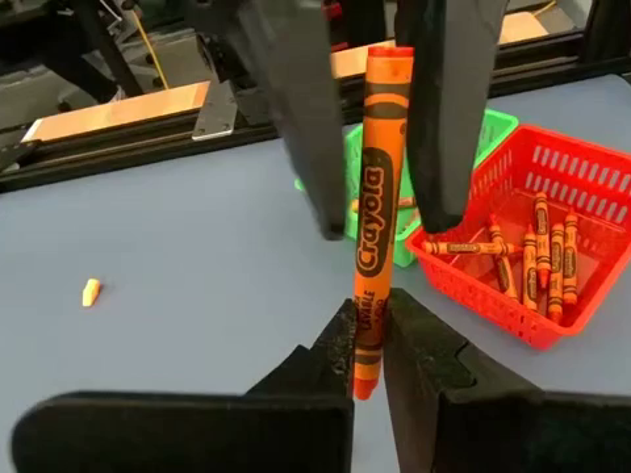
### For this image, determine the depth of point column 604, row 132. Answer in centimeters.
38.8cm

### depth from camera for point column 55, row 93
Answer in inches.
111.2in

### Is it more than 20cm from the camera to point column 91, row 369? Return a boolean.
true

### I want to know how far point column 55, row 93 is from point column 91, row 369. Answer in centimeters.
311.8cm

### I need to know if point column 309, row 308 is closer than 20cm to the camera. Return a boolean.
false

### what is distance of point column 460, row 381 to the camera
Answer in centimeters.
6.3cm

